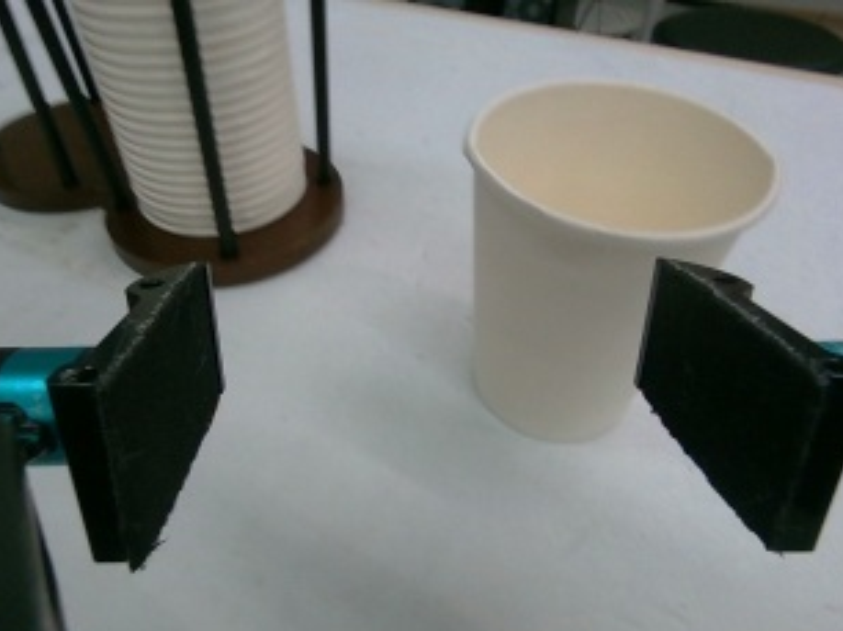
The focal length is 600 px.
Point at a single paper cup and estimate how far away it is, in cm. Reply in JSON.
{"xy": [604, 249], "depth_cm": 12.4}
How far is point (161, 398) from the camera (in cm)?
8.1
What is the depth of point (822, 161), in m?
0.312
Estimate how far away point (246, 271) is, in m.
0.239
